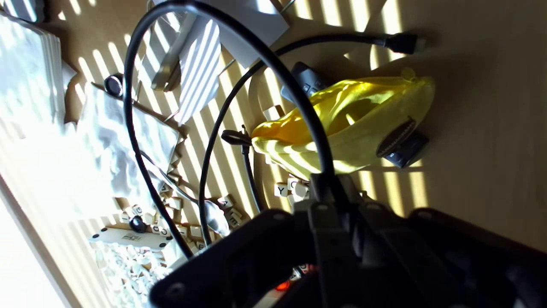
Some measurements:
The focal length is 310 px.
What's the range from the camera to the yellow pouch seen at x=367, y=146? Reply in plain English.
The yellow pouch seen at x=367, y=146 sits about 13.3 inches away.
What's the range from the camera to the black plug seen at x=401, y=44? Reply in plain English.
The black plug seen at x=401, y=44 sits about 13.2 inches away.
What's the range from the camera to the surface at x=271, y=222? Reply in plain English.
The surface at x=271, y=222 sits about 4.5 inches away.
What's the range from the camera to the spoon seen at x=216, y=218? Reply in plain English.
The spoon seen at x=216, y=218 sits about 19.1 inches away.
